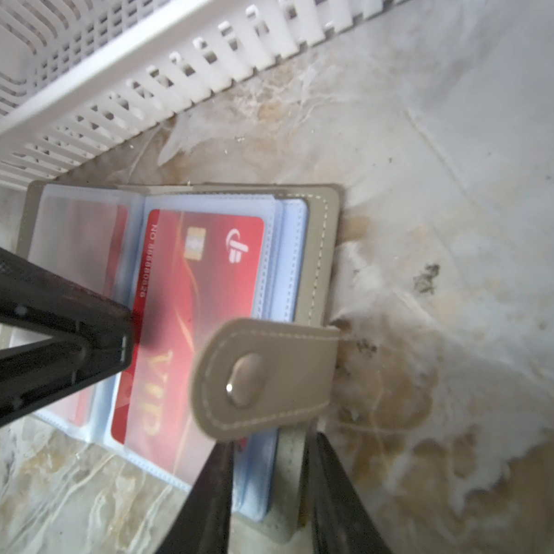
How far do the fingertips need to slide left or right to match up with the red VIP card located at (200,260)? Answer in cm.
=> left: 2.6
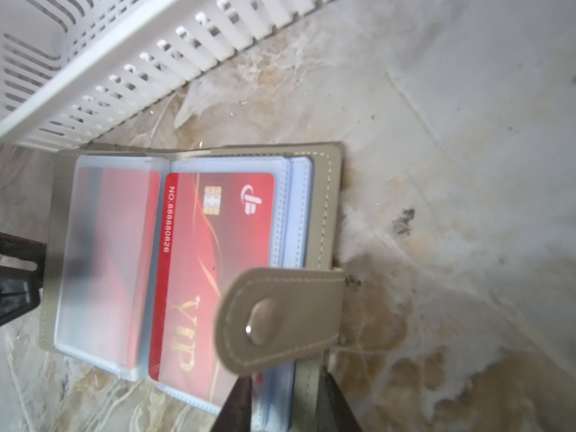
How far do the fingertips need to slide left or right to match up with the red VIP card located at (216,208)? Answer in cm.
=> left: 2.9
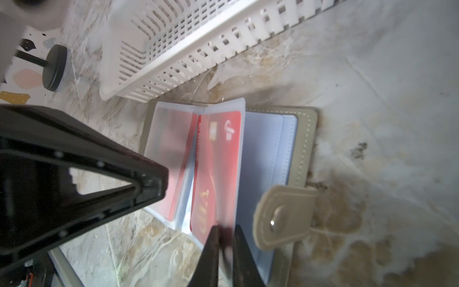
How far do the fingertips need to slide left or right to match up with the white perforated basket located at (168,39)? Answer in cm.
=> left: 6.7
